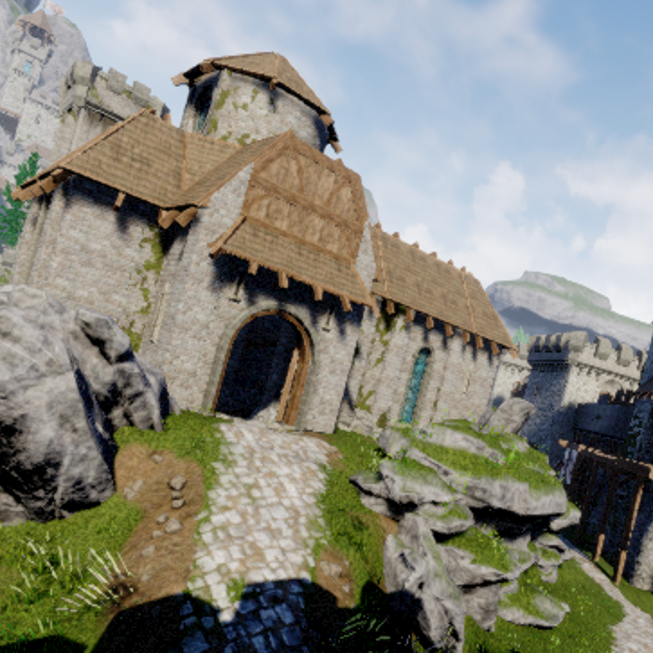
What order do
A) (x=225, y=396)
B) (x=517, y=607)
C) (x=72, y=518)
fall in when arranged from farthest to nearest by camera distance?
1. (x=225, y=396)
2. (x=517, y=607)
3. (x=72, y=518)

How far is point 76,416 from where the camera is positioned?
13.1m

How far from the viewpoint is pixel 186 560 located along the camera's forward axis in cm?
1151

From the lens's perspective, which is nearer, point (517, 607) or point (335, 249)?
point (517, 607)

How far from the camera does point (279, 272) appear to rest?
18.8 meters

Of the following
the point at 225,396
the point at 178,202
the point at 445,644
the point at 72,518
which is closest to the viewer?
the point at 445,644

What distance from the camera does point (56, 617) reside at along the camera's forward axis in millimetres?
11283

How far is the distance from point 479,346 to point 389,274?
6.38 m

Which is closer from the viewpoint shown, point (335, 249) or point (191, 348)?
point (191, 348)

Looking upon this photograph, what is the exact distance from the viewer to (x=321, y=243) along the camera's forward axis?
2024 centimetres

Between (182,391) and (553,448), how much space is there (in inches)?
1775

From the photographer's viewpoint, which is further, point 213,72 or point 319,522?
point 213,72

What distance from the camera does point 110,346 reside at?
14.8 m

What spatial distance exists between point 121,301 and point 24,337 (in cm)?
729

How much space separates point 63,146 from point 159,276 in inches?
1766

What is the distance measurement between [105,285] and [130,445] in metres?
6.32

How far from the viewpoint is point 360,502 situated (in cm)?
1561

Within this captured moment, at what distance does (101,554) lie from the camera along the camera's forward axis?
12668mm

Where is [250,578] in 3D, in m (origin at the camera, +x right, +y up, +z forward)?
(-1.44, -4.95, 11.25)

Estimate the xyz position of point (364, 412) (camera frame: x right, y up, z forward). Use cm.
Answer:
(176, -389, 2547)

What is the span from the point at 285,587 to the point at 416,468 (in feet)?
19.3

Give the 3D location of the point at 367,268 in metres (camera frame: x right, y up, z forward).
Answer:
(1.61, 2.03, 21.25)

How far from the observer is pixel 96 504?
14002mm
